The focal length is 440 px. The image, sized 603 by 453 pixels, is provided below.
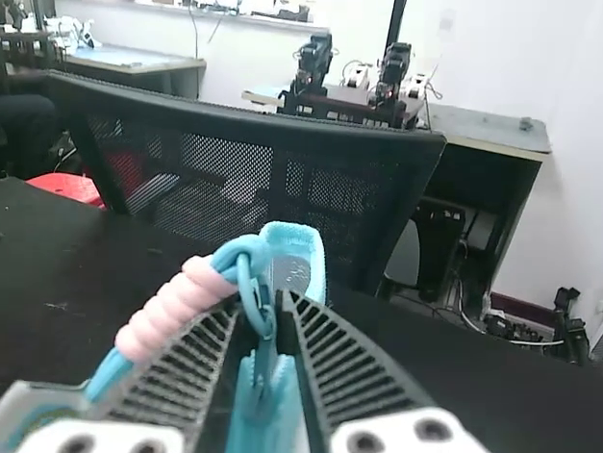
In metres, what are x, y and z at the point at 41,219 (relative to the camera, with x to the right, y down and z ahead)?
(-0.352, -0.009, 0.590)

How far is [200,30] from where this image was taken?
6.556 feet

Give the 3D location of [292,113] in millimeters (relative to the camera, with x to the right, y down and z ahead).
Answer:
(-25, -322, 1232)

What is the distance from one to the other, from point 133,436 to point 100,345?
0.376 meters

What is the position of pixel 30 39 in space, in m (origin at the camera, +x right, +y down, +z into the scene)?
(-1.051, -0.723, 1.668)

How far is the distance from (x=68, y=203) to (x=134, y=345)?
59.3 cm

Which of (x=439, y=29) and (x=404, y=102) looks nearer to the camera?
(x=404, y=102)

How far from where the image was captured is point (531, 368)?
0.447 m

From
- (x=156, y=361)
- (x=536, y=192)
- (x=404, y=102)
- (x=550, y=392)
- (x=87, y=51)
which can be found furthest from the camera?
(x=87, y=51)

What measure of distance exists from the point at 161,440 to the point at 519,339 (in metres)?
1.449

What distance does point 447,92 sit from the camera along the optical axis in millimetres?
1607

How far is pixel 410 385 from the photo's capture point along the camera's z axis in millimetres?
89

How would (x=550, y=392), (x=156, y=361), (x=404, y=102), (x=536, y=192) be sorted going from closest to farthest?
1. (x=156, y=361)
2. (x=550, y=392)
3. (x=404, y=102)
4. (x=536, y=192)

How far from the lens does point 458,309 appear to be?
1495 mm

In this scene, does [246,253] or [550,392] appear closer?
[246,253]

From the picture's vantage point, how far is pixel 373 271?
0.612 meters

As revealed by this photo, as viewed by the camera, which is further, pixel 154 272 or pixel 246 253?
pixel 154 272

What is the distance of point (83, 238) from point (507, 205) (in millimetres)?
1372

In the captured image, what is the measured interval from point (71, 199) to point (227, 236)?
9.87 inches

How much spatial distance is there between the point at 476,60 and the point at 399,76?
2.010 feet

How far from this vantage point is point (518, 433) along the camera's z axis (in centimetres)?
37.5

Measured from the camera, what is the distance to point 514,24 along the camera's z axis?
1.441 m

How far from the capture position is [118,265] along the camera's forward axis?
0.519 metres
